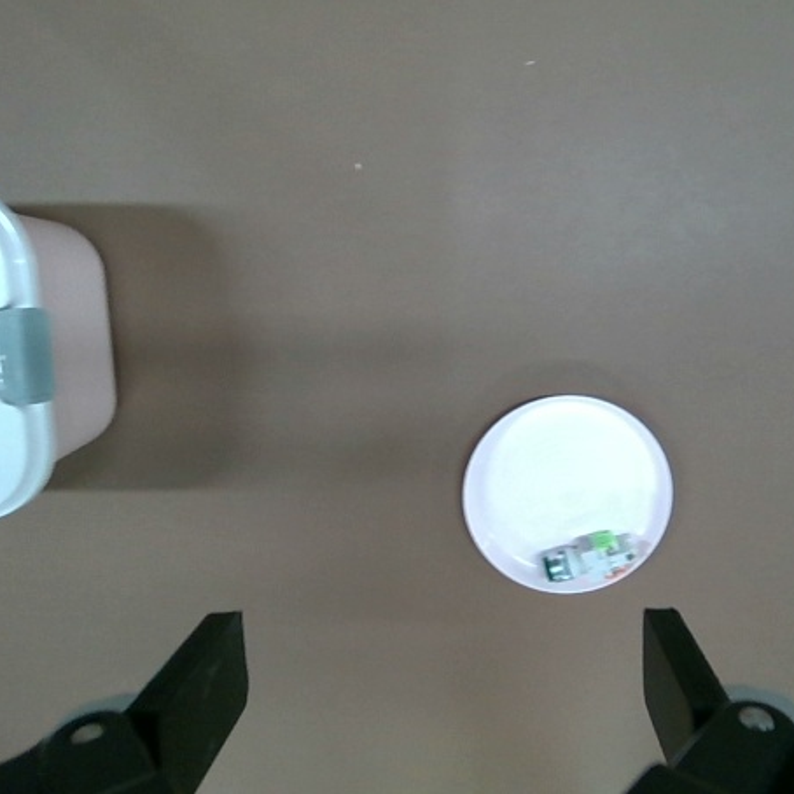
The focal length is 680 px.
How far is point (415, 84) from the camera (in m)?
0.564
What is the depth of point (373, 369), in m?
0.604
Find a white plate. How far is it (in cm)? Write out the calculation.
Location: (567, 466)
Edges: (464, 494), (672, 494)
Size in the image = 672 - 464 = 208 px
Physical size ~ 18.7 cm
Distance from the camera = focal length * physical size / size in the image = 680 * 18.7 / 208 = 61.1 cm
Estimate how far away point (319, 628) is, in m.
0.646
